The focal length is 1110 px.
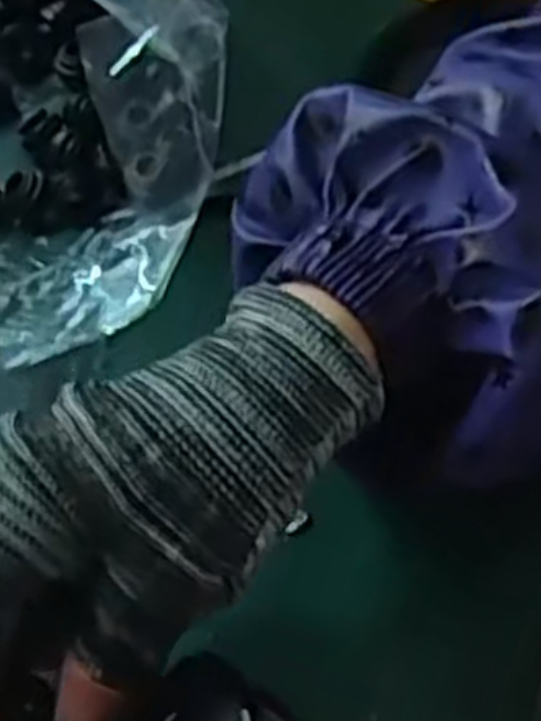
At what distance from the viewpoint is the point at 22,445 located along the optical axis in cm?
23.0

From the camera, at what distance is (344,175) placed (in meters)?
0.270

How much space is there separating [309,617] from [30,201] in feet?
0.600

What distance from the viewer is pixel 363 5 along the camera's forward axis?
0.460m

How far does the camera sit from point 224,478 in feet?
0.760

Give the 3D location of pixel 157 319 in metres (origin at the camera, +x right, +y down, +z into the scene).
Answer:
(-0.039, -0.014, 0.384)

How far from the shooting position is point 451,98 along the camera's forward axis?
286 millimetres

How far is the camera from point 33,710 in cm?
23.9

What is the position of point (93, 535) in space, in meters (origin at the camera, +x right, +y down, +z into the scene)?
(-0.037, 0.037, 0.229)

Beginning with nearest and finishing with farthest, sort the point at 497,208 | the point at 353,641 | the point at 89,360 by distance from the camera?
the point at 497,208
the point at 353,641
the point at 89,360

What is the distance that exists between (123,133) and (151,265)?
0.185 feet

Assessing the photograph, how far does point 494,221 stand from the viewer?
24.7 cm

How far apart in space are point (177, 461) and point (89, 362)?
0.158m

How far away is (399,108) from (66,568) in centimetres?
12.9

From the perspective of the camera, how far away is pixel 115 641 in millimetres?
231

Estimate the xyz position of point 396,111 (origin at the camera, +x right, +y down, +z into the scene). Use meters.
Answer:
(0.029, -0.057, 0.262)

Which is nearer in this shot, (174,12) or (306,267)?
(306,267)

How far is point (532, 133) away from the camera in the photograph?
268mm

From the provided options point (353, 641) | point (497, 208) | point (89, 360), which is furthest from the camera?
point (89, 360)

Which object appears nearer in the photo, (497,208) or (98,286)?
(497,208)

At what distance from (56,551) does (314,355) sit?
70mm

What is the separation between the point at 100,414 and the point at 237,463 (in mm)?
31

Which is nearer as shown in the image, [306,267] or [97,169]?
[306,267]
